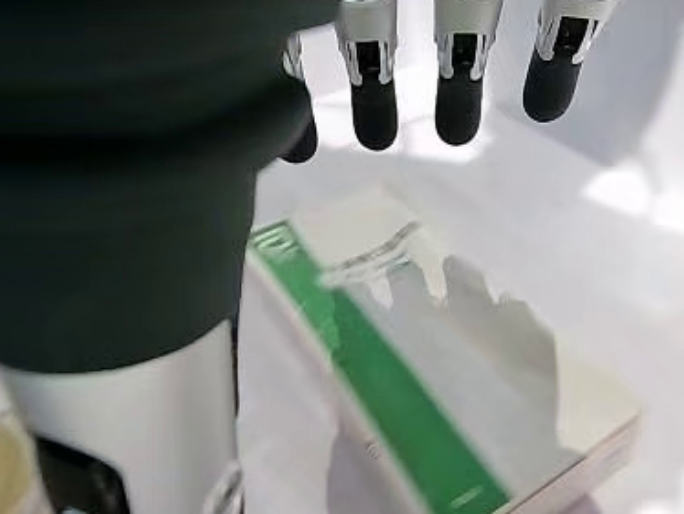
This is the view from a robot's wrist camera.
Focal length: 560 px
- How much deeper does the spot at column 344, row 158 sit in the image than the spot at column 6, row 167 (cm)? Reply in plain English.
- 30.9 cm, approximately.
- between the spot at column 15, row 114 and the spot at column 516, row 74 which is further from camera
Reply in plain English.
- The spot at column 516, row 74 is further away.
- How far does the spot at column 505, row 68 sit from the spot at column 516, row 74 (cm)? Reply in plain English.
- It's about 1.2 cm.
